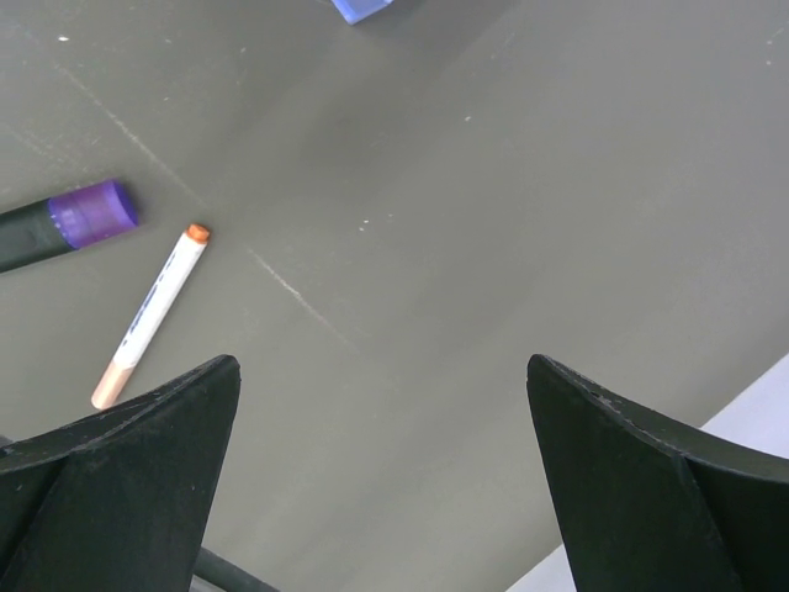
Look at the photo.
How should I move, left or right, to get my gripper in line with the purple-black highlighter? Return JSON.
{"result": "left"}
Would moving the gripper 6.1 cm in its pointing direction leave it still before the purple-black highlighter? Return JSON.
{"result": true}
